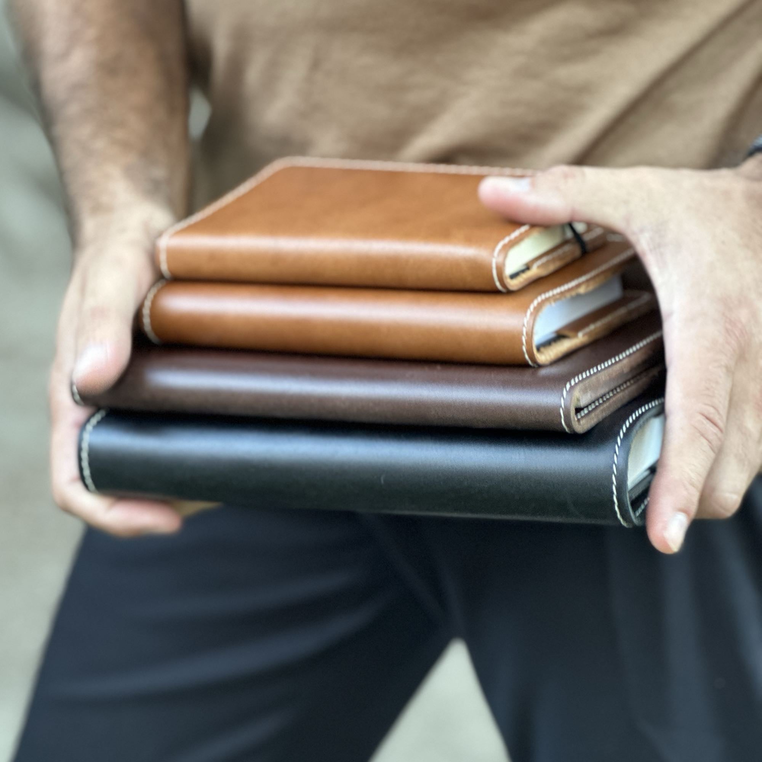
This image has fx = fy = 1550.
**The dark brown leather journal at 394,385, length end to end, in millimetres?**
232

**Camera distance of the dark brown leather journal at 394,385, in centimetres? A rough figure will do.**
60

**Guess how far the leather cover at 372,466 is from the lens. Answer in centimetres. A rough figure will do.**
61

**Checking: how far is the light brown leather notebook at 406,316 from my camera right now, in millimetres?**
617

